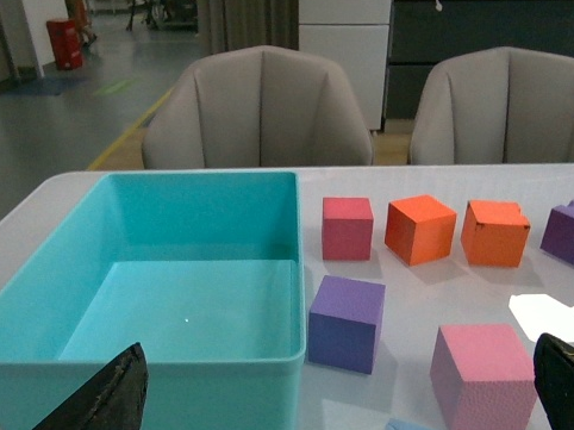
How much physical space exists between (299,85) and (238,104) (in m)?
0.140

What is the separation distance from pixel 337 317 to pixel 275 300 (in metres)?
0.138

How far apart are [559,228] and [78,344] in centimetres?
56.1

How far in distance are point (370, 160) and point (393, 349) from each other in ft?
1.829

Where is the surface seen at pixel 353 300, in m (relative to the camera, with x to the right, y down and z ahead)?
(0.058, 0.075, 0.414)

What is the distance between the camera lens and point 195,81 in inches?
41.29

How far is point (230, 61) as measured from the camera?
1.065m

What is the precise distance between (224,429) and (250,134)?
0.816 metres

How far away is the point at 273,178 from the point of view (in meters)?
0.578

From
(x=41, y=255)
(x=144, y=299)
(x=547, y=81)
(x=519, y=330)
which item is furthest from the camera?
(x=547, y=81)

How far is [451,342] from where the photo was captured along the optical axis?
367 mm

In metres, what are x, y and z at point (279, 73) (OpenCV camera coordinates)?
(-0.017, -0.309, 1.057)

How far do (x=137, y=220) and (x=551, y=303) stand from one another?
49.8cm

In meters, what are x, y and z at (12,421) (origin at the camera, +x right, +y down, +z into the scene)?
(-0.197, 0.148, 0.330)

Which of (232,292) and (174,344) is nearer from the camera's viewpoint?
(174,344)

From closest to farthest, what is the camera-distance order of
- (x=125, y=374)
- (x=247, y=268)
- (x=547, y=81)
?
(x=125, y=374) → (x=247, y=268) → (x=547, y=81)

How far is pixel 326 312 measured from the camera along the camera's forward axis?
39.8 centimetres

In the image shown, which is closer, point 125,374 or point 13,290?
point 125,374

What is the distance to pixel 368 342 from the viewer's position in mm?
398

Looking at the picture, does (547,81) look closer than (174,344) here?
No

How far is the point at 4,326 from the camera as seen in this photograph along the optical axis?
36.0 centimetres

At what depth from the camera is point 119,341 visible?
465 mm

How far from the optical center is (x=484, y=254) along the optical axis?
22.23 inches
